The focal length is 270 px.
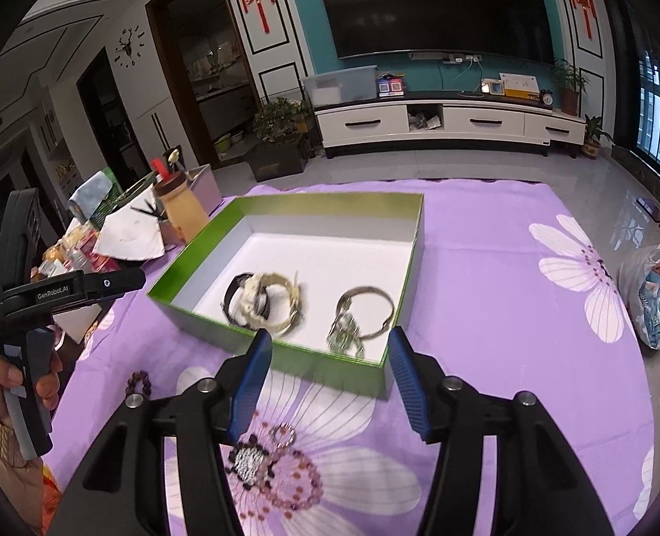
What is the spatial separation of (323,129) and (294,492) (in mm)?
1860

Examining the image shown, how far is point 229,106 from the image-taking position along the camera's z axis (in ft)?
9.257

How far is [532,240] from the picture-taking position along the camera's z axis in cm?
28.2

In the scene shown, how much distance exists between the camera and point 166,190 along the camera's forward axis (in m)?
0.366

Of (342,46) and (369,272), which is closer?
(369,272)

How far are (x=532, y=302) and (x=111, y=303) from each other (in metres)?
0.676

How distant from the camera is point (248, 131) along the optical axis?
129.00 inches

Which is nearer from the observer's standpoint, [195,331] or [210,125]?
[195,331]

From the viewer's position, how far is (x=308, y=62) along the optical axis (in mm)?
1531

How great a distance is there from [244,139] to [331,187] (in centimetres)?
328.4

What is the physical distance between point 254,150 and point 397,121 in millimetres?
991

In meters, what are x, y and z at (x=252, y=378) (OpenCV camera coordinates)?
(-0.029, 0.041, 0.089)

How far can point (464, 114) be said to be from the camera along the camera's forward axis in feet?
4.378

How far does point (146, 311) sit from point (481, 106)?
191.7cm

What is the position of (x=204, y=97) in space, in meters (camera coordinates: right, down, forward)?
(-1.448, -1.968, 2.339)

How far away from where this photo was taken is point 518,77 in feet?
3.870

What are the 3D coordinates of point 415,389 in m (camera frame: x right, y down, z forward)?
(0.028, 0.040, 0.078)

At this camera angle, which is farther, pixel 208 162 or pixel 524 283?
pixel 208 162

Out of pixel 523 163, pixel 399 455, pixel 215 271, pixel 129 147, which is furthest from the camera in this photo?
pixel 129 147

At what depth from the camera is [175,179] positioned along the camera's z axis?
1.211 feet

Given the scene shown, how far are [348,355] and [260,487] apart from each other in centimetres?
14.6

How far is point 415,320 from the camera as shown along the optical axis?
249 mm

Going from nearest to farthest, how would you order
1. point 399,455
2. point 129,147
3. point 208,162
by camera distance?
point 399,455 < point 208,162 < point 129,147
